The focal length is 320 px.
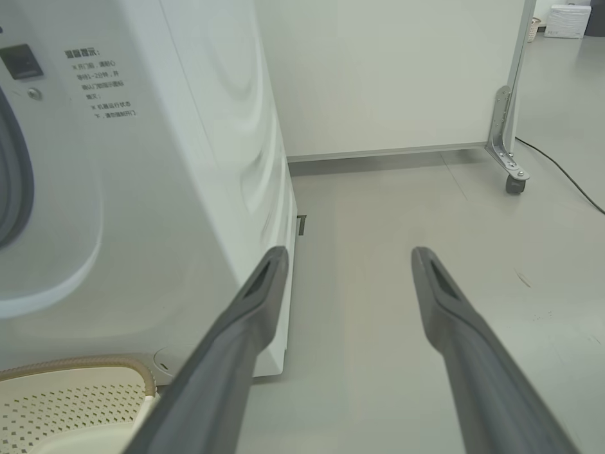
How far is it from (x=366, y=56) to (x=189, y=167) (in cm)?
66.2

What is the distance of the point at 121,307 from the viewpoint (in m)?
0.367

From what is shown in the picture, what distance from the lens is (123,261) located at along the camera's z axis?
0.323 meters

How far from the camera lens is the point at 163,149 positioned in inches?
9.97

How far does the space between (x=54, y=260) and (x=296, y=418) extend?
1.176 ft

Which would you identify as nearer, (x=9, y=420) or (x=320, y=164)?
(x=9, y=420)

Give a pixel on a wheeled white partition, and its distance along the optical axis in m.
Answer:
(508, 125), 0.824 m

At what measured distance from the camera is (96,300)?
0.357 meters

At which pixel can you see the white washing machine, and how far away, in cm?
(183, 157), 26.0 cm

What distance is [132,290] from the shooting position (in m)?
0.348

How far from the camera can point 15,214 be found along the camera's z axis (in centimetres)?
31.1

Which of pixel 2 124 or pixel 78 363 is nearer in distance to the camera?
pixel 2 124

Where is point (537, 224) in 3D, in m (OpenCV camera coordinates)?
(0.548, -0.009, 0.678)

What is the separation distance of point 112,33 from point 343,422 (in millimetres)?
481

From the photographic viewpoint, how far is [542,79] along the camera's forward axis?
1.522 metres

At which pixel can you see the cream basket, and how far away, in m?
(87, 365), 0.407 m

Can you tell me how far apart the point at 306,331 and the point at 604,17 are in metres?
3.498

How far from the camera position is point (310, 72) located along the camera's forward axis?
0.796 meters

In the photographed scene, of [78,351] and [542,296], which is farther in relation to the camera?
[542,296]

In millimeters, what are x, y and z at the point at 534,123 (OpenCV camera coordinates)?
(863, -390, 1106)
